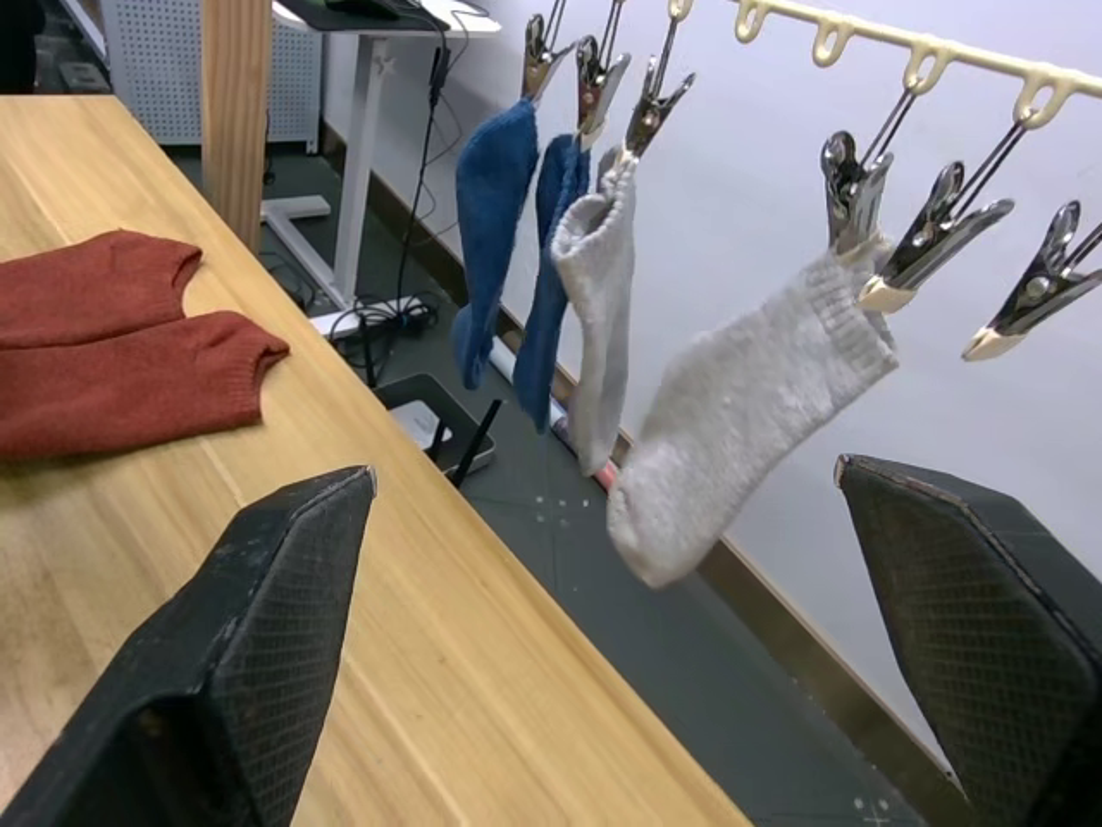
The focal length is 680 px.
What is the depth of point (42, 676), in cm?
23.9
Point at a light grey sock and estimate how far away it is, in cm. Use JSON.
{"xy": [763, 379], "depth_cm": 28.1}
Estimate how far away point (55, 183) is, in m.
0.450
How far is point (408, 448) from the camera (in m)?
0.366
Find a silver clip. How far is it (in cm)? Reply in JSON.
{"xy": [598, 73], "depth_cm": 32.3}
